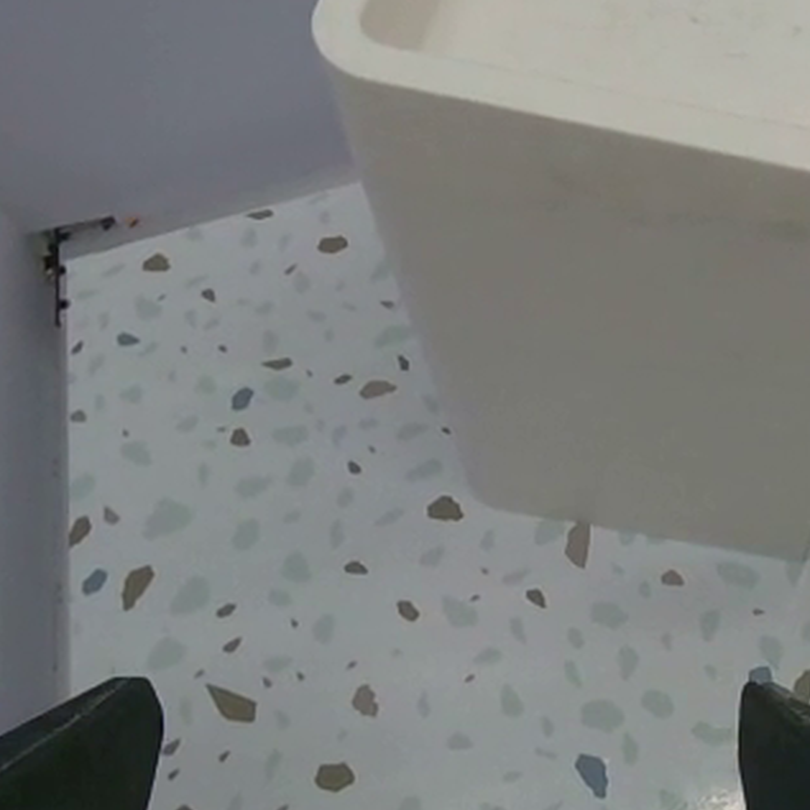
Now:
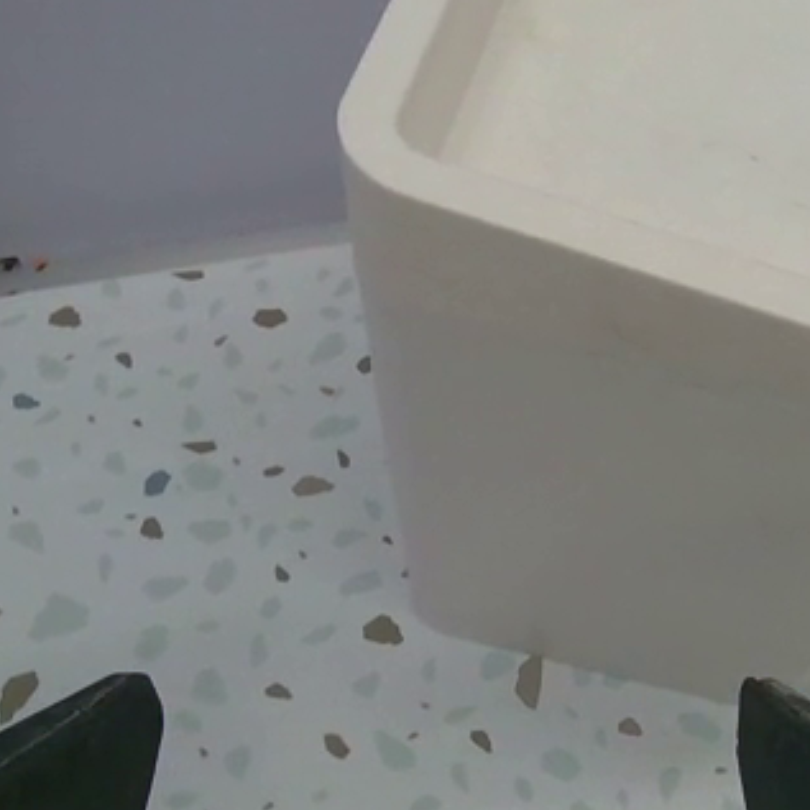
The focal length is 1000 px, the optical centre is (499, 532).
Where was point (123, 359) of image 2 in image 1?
[208, 294]
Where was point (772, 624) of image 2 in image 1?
[777, 459]
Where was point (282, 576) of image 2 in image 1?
[354, 469]
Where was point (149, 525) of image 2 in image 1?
[238, 434]
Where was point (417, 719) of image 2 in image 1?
[478, 583]
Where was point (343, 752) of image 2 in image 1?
[414, 615]
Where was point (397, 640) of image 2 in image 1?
[457, 516]
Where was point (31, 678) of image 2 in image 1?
[147, 571]
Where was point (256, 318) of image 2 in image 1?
[321, 246]
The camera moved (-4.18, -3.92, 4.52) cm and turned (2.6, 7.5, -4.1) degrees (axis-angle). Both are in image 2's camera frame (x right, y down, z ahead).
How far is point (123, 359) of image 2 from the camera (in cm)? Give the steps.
Same point in image 1: (208, 294)
Lens distortion: small
With the camera's turn undone = (208, 294) rotated by (-2.6, -7.5, 4.1) degrees = (81, 306)
Disparity in y = 306 - 359 = -53 px
Pixels from centre = 306 - 532 = -226 px
Depth = (focal length · move down - pixels from centre · move ahead) / disparity = (1000 · (-3.92) - (-226) · 4.52) / (-53) = (-3920 - (-1021.52)) / (-53) = -2898.48 / (-53) = 54.7 cm
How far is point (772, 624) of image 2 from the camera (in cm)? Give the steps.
Same point in image 1: (777, 459)
Lens distortion: small
With the camera's turn undone = (777, 459) rotated by (-2.6, -7.5, 4.1) degrees = (643, 521)
Disparity in x = 643 - 772 = -129 px
Pixels from centre = 643 - 499 = 144 px
Depth = (focal length · move right - pixels from centre · move ahead) / disparity = (1000 · (-4.18) - 144 · 4.52) / (-129) = (-4180 - 650.88) / (-129) = -4830.88 / (-129) = 37.4 cm
